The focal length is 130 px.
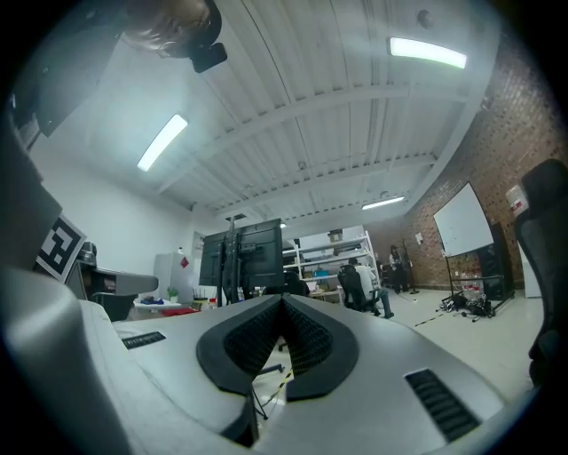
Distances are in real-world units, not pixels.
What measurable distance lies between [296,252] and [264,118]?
11.984ft

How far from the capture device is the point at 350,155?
7.408ft

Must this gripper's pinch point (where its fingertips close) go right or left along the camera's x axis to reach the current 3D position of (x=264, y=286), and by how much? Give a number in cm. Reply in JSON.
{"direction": "left", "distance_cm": 17.8}

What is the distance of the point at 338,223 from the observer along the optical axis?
4500mm

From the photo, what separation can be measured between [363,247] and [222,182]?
4.35m

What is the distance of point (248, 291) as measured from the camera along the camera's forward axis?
2.32 m

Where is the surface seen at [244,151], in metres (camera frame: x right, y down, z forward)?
(-0.655, -1.311, 2.082)

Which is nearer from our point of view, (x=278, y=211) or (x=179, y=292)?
(x=179, y=292)

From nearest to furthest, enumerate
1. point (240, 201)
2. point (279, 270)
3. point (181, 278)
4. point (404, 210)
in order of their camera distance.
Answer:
point (279, 270)
point (181, 278)
point (240, 201)
point (404, 210)

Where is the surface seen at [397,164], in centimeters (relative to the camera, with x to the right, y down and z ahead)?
(250.3, -137.0, 223.5)

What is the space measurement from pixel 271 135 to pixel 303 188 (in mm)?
1361

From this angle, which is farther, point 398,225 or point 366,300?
point 398,225

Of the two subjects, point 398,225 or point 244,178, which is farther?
point 398,225

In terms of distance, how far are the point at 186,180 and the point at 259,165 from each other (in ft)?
5.46

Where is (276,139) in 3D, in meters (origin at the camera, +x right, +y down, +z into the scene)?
(-0.098, -1.420, 1.920)

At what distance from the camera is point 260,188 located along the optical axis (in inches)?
121.18

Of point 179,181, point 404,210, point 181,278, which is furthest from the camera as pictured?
point 404,210

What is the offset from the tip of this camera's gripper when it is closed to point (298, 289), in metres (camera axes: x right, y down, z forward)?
(0.236, 0.826, 1.692)

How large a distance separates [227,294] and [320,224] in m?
3.68

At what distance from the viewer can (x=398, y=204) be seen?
12.824ft

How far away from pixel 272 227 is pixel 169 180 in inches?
94.16

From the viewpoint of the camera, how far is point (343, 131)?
1802 mm

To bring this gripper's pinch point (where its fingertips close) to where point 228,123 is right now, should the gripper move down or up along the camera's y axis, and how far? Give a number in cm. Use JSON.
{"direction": "up", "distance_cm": 156.1}

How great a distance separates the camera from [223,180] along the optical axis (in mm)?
2629

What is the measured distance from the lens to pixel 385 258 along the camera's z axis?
389.3 cm

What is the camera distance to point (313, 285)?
9.486 ft

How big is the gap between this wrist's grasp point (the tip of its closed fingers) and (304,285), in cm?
190.5
